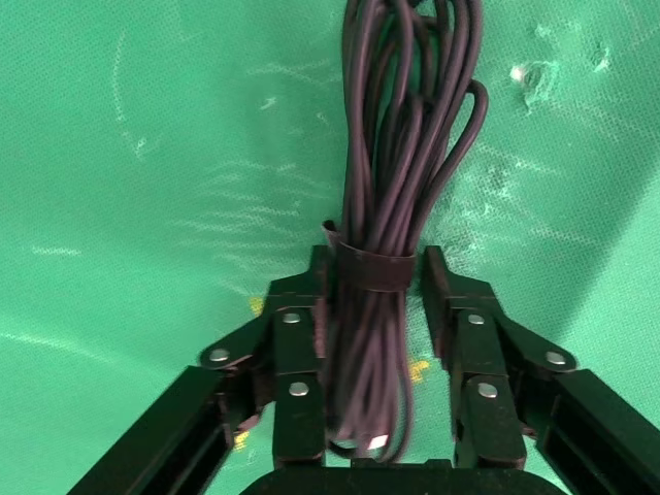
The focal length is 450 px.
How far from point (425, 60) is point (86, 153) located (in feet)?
0.397

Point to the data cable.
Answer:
(381, 207)

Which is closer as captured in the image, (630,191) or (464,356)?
(464,356)

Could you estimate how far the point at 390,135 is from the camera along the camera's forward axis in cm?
13.5

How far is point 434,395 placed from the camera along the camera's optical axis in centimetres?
18.2

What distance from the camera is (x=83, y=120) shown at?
6.29 inches

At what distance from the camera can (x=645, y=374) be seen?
6.62 inches

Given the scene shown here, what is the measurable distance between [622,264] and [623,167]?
0.116ft

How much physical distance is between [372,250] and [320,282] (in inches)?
0.77

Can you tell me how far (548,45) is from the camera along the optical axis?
136mm

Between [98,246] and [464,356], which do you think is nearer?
[464,356]

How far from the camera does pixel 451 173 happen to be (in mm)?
139

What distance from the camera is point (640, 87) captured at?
13.7 cm

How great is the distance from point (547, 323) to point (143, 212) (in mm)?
156

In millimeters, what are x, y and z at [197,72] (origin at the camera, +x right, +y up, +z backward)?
(-44, 58, -151)

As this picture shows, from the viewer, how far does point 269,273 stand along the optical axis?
17.2 centimetres

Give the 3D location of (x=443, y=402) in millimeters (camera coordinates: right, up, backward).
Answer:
(47, -64, -182)

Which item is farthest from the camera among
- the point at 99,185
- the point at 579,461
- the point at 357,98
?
the point at 99,185
